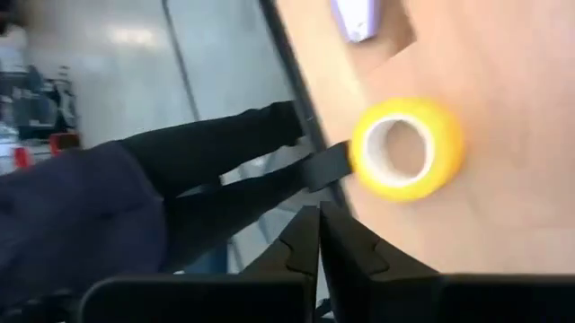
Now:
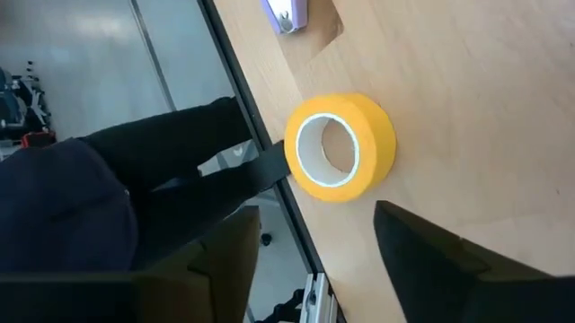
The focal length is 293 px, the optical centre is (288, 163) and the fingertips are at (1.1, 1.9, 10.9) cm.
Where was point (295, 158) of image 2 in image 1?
[361, 157]
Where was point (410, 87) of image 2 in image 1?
[484, 94]
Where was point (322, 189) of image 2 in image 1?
[387, 188]
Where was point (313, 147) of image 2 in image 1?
[379, 148]
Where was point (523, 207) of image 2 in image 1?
out of view
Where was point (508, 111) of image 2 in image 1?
out of view
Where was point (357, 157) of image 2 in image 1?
[429, 158]
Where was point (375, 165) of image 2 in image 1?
[447, 167]
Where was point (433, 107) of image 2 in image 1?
[508, 113]
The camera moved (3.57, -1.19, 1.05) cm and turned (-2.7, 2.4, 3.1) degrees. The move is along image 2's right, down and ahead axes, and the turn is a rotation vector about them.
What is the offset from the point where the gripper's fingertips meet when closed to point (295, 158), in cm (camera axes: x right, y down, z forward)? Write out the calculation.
Match in image 1: (361, 157)
Lens distortion: small
Corrected for the turn = (361, 157) rotated by (2.7, -2.4, -3.1) degrees = (347, 140)
Disparity in x = 347 - 295 = 52 px
Pixels from centre = 347 - 288 = 59 px
Depth = (focal length · move right - pixels from centre · move ahead) / disparity = (293 · 3.57 - 59 · 1.05) / 52 = (1046.01 - 61.95) / 52 = 984.06 / 52 = 18.9 cm
Right of the camera = (x - centre x) · depth / focal length = (295 - 288) · 18.9 / 293 = 0.5 cm
Down from the camera = (y - centre y) · depth / focal length = (158 - 163) · 18.9 / 293 = -0.3 cm
Offset = (right, down, depth) - fingertips = (0.5, -0.3, 18.9) - (1.1, 1.9, 10.9) = (-0.6, -2.2, 8.0) cm
Between the fingers? no
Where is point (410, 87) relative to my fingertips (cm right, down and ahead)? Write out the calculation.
Match in image 1: (484, 94)
Lens distortion: small
Corrected for the turn = (484, 94) rotated by (2.7, -2.4, -3.1) degrees = (465, 71)
Disparity in x = 465 - 410 = 55 px
Pixels from centre = 465 - 288 = 177 px
Depth = (focal length · move right - pixels from centre · move ahead) / disparity = (293 · 3.57 - 177 · 1.05) / 55 = (1046.01 - 185.85) / 55 = 860.16 / 55 = 15.6 cm
Right of the camera = (x - centre x) · depth / focal length = (410 - 288) · 15.6 / 293 = 6.5 cm
Down from the camera = (y - centre y) · depth / focal length = (87 - 163) · 15.6 / 293 = -4.0 cm
Offset = (right, down, depth) - fingertips = (6.5, -4.0, 15.6) - (1.1, 1.9, 10.9) = (5.4, -5.9, 4.7) cm
Between the fingers? no
